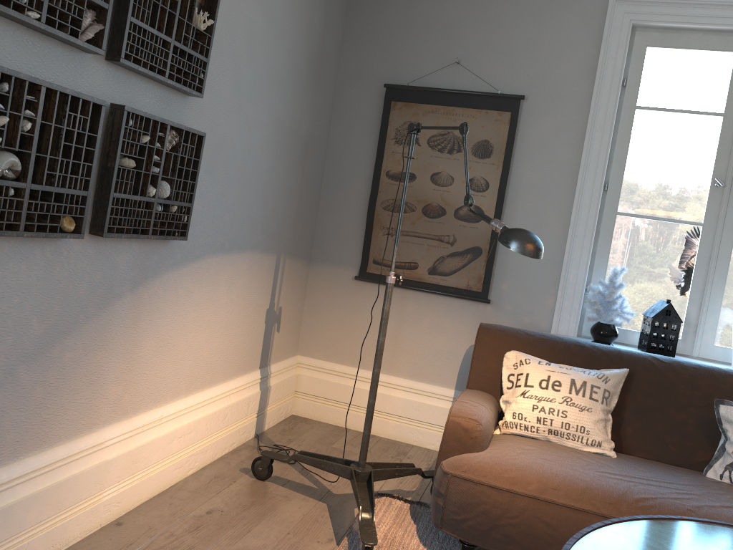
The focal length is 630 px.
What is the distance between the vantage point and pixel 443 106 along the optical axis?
3.52 meters

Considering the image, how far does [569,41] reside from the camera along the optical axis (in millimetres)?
3364

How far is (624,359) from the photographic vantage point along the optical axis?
9.09 ft

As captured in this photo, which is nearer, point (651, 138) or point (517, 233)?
point (517, 233)

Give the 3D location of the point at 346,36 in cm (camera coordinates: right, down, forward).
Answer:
(-12, -137, 373)

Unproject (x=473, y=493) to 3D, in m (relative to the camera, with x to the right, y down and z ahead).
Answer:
(0.38, 0.79, 2.25)

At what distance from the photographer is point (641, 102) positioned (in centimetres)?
331

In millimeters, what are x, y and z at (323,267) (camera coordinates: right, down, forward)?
(-255, -20, 3802)

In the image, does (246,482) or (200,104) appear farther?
(246,482)

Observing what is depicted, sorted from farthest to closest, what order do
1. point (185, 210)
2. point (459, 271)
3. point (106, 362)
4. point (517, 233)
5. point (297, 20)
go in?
point (459, 271), point (297, 20), point (185, 210), point (106, 362), point (517, 233)

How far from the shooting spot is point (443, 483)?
2.32m

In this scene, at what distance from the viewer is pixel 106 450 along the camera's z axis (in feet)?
7.31

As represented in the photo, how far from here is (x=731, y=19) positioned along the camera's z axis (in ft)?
10.3

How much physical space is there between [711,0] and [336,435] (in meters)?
2.97

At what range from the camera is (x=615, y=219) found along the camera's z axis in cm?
336

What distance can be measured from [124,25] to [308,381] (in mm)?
2381

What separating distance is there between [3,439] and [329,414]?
7.05 feet

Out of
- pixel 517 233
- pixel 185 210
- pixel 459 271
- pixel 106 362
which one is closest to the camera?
pixel 517 233

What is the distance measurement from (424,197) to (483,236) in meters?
0.40

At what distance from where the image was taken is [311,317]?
383cm

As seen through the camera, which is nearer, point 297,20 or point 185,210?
point 185,210

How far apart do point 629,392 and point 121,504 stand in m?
2.10

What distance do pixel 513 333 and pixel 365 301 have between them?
106 centimetres
